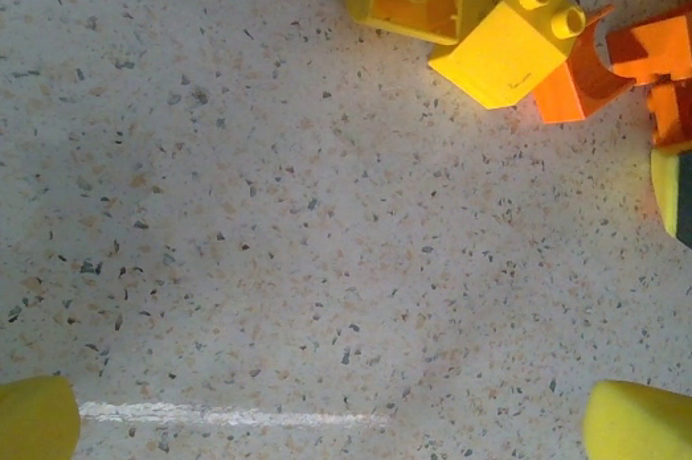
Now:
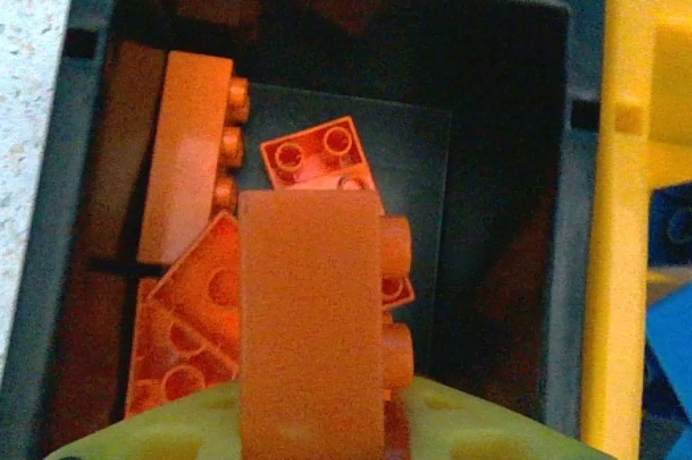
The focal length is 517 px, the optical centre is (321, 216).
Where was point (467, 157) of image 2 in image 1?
out of view
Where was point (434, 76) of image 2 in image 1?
out of view
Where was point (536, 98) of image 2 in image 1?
out of view
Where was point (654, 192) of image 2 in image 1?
out of view
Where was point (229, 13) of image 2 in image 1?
out of view
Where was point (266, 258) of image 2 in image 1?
moved
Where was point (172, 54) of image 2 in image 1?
out of view
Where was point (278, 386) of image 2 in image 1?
moved
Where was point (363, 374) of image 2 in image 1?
moved
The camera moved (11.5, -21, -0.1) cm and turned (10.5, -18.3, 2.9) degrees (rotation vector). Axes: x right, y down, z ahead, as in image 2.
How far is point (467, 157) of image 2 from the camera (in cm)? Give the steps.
Same point in image 1: out of view, so can't triangulate
Depth ≈ 17.4 cm
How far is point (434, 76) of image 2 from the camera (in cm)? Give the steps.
Same point in image 1: out of view, so can't triangulate
Depth ≈ 16.3 cm
